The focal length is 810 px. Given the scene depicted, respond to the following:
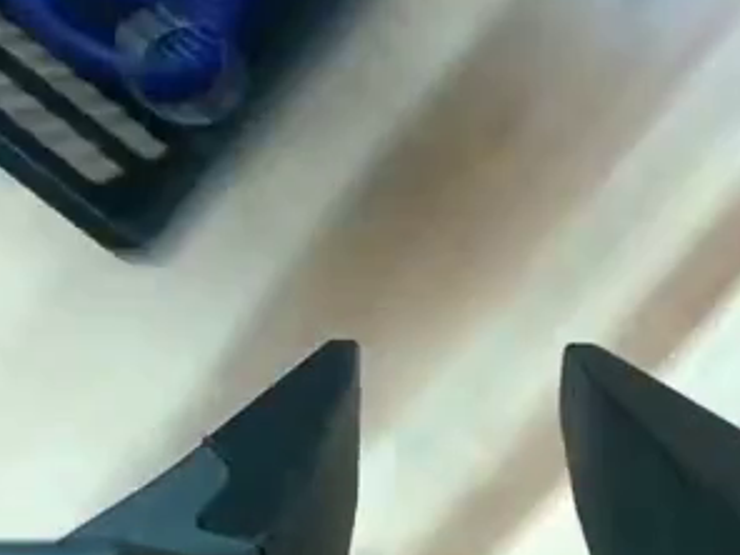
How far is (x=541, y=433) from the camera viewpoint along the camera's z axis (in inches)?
8.16

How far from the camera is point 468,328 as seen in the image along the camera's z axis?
0.203 m

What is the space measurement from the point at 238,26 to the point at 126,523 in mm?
132

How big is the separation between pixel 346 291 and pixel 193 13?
75 mm

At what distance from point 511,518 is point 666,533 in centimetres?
14.2

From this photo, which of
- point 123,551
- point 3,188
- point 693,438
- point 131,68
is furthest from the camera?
point 3,188

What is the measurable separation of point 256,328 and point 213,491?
14.1cm

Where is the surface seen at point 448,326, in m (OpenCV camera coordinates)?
(0.020, 0.012, 0.203)

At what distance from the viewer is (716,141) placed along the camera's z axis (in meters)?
0.191

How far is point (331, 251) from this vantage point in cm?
20.1

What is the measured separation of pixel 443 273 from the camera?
20.1 cm

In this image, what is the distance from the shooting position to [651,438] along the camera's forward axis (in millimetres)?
78

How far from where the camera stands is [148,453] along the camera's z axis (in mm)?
214

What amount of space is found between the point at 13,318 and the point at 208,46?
0.295 feet

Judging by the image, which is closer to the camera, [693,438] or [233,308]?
[693,438]

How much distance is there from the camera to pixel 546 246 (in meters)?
0.198

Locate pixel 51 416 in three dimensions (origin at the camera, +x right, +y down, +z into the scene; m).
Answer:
(-0.082, 0.036, 0.213)

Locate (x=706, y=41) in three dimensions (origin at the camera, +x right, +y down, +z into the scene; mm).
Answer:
(80, -56, 187)

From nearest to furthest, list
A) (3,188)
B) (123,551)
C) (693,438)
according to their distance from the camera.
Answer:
(123,551) → (693,438) → (3,188)

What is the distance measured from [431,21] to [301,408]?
131 mm

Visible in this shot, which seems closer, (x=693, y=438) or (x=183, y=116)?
(x=693, y=438)

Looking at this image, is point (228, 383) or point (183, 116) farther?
point (228, 383)

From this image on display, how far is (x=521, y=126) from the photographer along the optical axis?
193 millimetres
